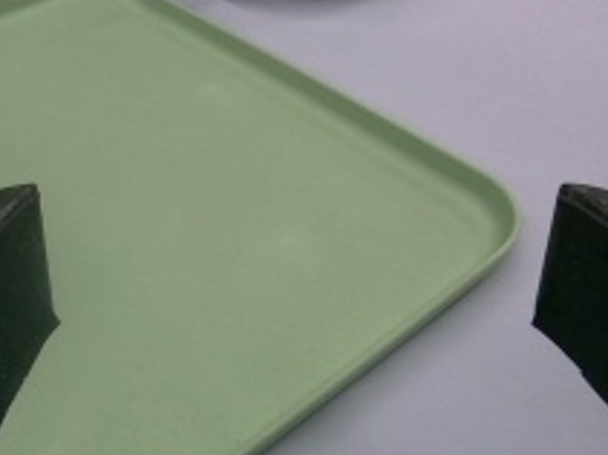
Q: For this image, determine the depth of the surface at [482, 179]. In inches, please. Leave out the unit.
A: 10.6
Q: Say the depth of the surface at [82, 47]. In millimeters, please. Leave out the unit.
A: 386
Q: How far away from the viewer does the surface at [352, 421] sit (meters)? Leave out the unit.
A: 0.200
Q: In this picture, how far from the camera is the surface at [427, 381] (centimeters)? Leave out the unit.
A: 21.0
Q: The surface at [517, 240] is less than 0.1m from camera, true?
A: no
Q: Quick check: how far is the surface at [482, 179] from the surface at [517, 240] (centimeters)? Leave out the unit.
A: 3.7
